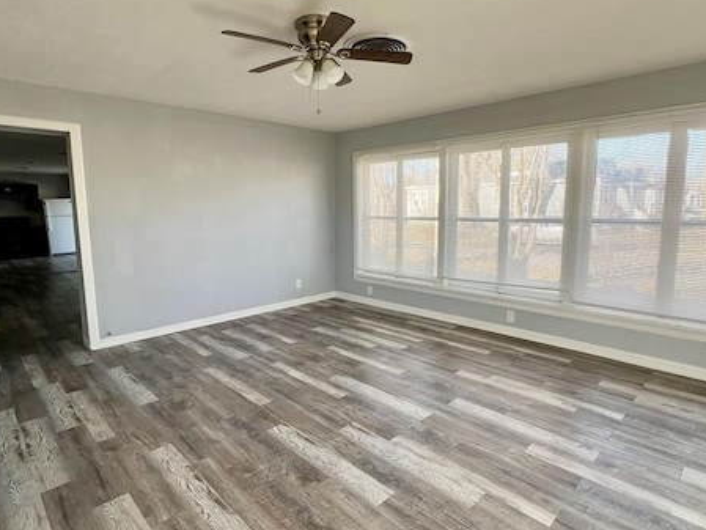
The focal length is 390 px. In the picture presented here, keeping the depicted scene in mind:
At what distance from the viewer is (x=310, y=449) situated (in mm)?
2381

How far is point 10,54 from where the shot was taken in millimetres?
2802

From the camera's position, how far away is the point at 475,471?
2.17 metres

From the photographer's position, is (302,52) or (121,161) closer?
(302,52)

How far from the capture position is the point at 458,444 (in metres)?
2.40

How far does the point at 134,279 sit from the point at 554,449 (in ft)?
13.6

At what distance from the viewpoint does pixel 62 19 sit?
89.8 inches

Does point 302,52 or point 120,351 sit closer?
point 302,52

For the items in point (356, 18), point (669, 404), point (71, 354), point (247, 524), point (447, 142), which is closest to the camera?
point (247, 524)

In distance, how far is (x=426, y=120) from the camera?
4.78m

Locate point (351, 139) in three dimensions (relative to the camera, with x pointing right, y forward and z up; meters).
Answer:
(-0.02, 5.71, 1.86)

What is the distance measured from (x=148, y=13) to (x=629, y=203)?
3862mm

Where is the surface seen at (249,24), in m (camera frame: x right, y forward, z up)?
(-0.62, 2.33, 1.45)

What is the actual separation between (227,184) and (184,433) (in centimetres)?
311

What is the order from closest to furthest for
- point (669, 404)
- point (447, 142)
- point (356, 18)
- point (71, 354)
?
point (356, 18), point (669, 404), point (71, 354), point (447, 142)

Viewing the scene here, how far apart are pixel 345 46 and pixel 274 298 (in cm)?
364

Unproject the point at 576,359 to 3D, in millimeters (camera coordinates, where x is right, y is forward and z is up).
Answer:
(2067, 3623, -863)

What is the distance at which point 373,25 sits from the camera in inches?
92.2

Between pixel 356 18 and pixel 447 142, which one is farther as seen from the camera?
pixel 447 142

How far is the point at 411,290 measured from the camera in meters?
5.23

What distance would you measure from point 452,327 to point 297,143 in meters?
3.23

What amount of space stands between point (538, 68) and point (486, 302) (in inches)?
96.0

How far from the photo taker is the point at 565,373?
3.32m
